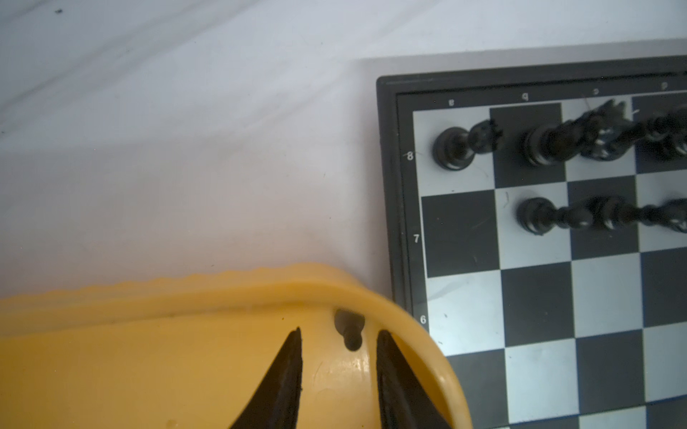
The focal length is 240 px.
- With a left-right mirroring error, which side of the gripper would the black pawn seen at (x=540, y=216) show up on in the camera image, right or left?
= left
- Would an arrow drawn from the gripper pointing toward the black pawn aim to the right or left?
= right
